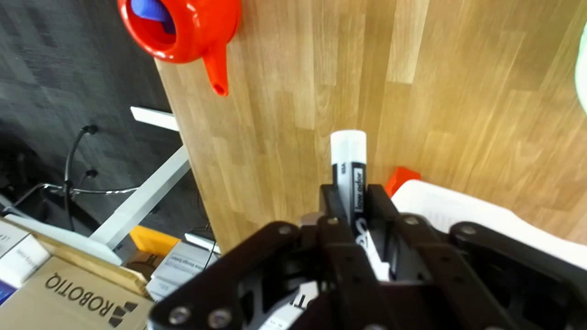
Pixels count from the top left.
From the camera's viewpoint, the farther of the marker near (352, 190) and point (157, 246) is point (157, 246).
For point (86, 161) versus point (145, 201), closer to the camera is point (145, 201).
From the lens, point (277, 299) is about 117mm away.
Measured from the camera, the farther of point (382, 139) and point (251, 203) is point (251, 203).
The distance between the camera and point (179, 213) comes out to 2302mm.
